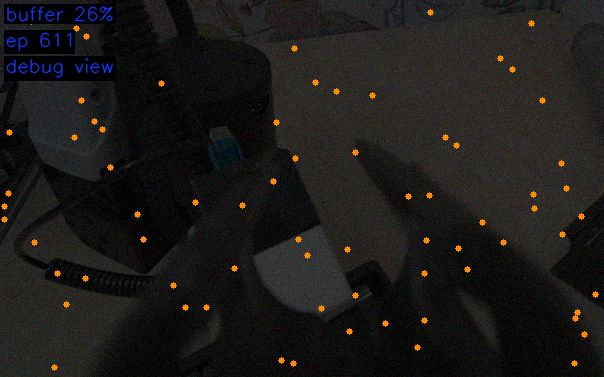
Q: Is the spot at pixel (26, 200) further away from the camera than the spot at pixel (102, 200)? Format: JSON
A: {"value": true}
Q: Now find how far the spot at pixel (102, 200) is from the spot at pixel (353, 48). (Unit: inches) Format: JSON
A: {"value_in": 18.1}
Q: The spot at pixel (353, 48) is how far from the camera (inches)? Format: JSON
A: {"value_in": 23.9}
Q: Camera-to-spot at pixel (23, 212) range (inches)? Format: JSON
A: {"value_in": 16.4}
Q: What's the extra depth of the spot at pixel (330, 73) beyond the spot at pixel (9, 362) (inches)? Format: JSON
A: {"value_in": 10.1}
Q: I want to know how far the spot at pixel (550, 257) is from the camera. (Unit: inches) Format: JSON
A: {"value_in": 11.6}
